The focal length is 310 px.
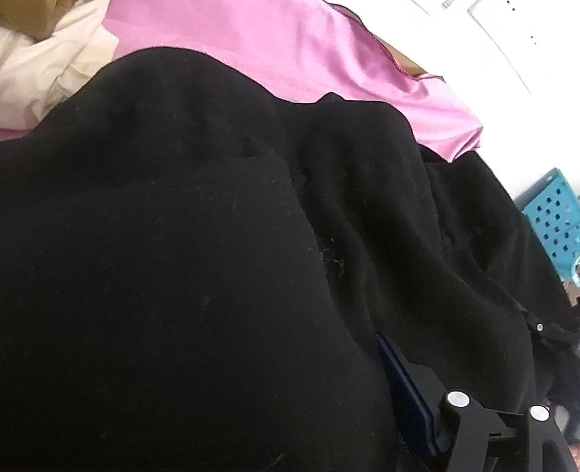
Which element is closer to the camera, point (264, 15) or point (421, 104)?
point (264, 15)

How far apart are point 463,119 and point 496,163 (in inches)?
8.84

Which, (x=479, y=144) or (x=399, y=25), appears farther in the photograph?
(x=479, y=144)

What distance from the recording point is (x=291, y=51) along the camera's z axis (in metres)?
0.318

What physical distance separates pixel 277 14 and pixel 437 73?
25.7cm

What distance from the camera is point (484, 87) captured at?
15.98 inches

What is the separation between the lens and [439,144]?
1.485ft

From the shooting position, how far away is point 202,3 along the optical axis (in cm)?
25.5

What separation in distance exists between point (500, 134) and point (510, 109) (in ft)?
0.220

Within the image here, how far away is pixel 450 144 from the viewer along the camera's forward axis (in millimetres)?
459

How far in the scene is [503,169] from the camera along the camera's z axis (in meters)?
0.592

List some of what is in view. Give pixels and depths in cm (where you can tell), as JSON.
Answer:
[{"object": "pink sheet", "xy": [273, 21], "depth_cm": 29.0}, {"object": "large black garment", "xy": [151, 314]}, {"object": "blue perforated basket", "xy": [556, 223]}]

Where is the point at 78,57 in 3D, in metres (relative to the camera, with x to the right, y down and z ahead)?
(-0.110, -0.100, 0.118)

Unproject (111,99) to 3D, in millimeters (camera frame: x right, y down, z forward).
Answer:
(-67, -54, 97)

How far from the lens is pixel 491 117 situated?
1.510ft

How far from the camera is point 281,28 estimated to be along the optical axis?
0.296 meters

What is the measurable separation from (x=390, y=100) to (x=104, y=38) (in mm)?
359
